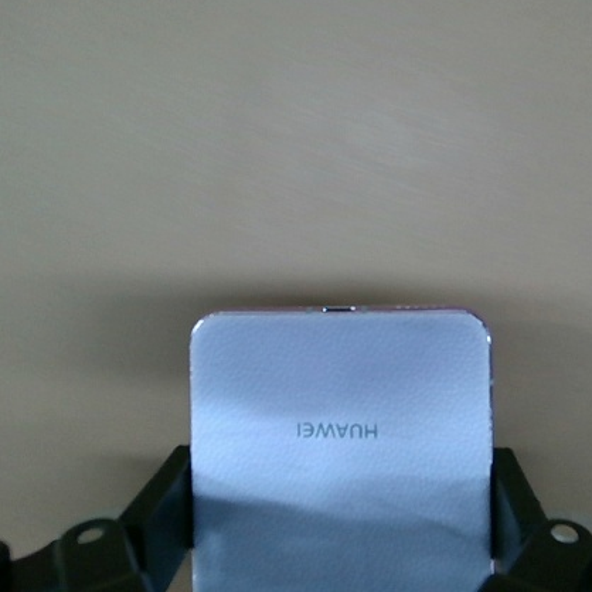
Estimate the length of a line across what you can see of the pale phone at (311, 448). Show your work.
True span ≈ 7.1 cm
Edge pixels: (191, 448), (492, 448)
Apparent span = 492 - 191 = 301 px
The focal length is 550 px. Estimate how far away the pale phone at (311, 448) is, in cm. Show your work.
Depth = focal length × true span / apparent span = 550 × 7.1 / 301 = 13.0 cm
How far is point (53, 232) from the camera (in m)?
0.169
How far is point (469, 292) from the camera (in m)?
0.176
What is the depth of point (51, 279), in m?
0.170
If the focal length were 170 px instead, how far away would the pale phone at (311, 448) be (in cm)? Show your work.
Depth = focal length × true span / apparent span = 170 × 7.1 / 301 = 4.0 cm
